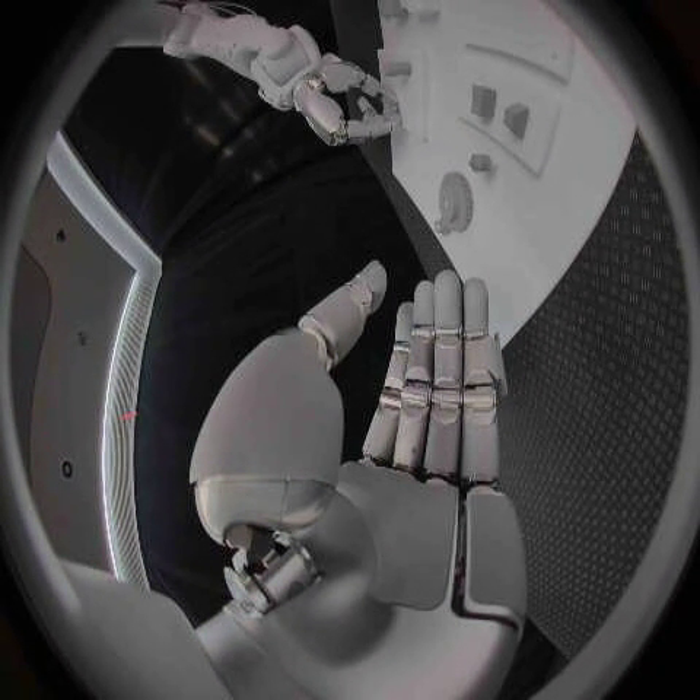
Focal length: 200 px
Q1. Could you estimate how far point 506,346 is from the camera (centimetres)? Just the number.
A1. 19

Q2. Say which is nearer to the lens: point 388,174 or point 207,191.
A2. point 388,174

Q3. So which is further, point 436,238 or point 242,162?
A3. point 242,162

Q4. Which one is more distant from the lens: point 521,333 or point 398,200?
A4. point 398,200

